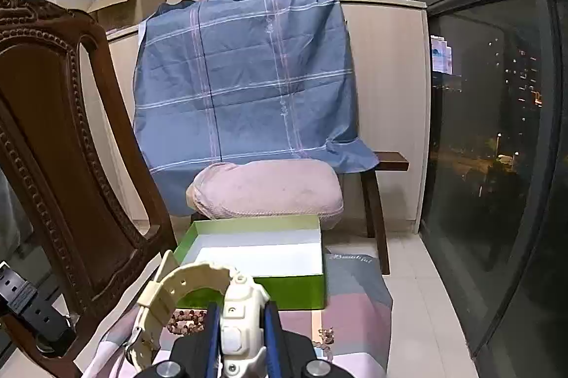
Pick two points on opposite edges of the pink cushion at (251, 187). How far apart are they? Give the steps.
Physical size ≈ 39.6 cm
Endpoints: (192, 182), (341, 196)
Size in pixels = sqrt((341 - 192)^2 + (196 - 182)^2) = 150 px
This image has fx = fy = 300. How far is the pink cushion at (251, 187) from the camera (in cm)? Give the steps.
Distance from the camera = focal length * physical size / size in pixels = 300 * 39.6 / 150 = 79.2 cm
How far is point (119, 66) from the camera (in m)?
1.236
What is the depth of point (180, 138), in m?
1.217
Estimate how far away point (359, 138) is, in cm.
117.6
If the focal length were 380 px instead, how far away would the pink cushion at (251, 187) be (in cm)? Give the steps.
Distance from the camera = focal length * physical size / size in pixels = 380 * 39.6 / 150 = 100.3 cm
